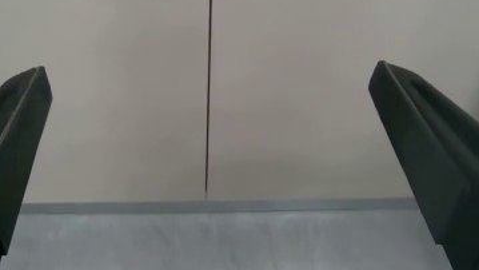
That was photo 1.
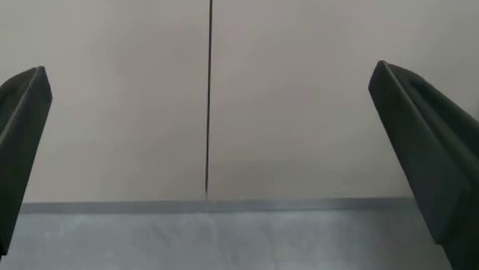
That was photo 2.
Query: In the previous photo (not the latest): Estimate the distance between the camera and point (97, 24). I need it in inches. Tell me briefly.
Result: Looks like 19.5 inches.
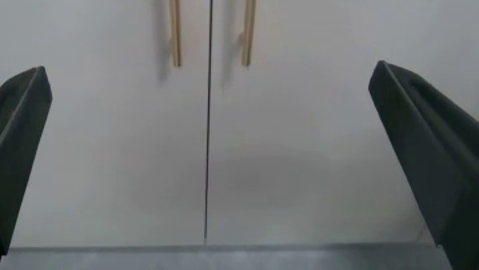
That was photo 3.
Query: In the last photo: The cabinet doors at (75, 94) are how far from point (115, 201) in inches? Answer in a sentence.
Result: That's roughly 9.7 inches.
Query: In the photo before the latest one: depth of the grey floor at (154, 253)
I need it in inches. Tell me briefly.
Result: Close to 31.8 inches.
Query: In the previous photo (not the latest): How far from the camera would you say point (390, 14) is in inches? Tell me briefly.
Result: About 20.4 inches from the camera.
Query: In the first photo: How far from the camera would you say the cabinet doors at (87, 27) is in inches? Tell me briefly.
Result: 19.5 inches or so.
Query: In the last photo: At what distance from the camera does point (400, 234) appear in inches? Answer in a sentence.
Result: It's roughly 34.6 inches from the lens.
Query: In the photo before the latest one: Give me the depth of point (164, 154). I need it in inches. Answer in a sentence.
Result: The depth is 26.2 inches.
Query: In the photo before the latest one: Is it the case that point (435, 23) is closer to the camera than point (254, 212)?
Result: yep
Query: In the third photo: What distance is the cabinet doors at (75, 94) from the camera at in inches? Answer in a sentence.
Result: The depth is 21.6 inches.
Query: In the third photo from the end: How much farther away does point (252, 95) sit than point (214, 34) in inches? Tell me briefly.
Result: 3.2 inches farther.
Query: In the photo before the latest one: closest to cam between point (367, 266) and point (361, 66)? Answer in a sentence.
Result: The nearer one is point (361, 66).
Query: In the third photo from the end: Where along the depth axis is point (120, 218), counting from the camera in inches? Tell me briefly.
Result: Depth: 33.8 inches.
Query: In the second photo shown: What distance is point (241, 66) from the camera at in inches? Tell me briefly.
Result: Estimated at 21.8 inches.
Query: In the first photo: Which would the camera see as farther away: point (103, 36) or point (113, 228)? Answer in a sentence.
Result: I'd go with point (113, 228).
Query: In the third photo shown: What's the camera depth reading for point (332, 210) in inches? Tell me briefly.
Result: Maybe 31.7 inches.
